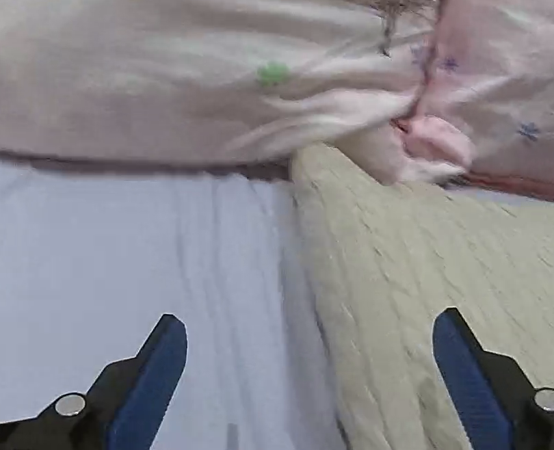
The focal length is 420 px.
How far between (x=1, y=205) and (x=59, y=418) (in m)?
0.238

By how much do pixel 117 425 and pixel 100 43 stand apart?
26.9cm

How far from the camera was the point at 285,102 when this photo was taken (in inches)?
12.45

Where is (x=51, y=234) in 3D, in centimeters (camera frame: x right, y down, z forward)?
(-14.6, 0.7, 24.7)

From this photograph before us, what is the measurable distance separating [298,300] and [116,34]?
22.0cm

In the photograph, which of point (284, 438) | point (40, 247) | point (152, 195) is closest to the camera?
point (284, 438)

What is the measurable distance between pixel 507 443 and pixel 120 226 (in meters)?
0.252

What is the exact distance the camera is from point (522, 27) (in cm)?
32.0

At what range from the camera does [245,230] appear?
0.944 ft

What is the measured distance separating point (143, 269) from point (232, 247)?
60 millimetres

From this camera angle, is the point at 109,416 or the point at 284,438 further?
the point at 284,438

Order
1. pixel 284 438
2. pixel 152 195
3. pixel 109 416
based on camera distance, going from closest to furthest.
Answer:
pixel 109 416, pixel 284 438, pixel 152 195

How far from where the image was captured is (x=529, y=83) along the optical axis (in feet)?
1.118

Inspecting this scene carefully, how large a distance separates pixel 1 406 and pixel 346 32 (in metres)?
0.338

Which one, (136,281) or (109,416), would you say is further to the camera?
(136,281)

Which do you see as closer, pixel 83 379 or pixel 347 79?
pixel 83 379

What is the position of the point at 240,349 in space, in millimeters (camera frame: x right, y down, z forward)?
(-20, 67, 222)

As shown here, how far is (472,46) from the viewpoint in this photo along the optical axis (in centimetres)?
34.0

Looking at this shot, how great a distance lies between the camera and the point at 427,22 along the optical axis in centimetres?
32.1

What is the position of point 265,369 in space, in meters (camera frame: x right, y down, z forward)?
(-0.007, 0.076, 0.215)

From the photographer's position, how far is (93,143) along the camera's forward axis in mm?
298

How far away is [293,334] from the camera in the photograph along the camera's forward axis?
235 mm

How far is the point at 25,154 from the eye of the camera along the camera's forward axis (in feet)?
0.949
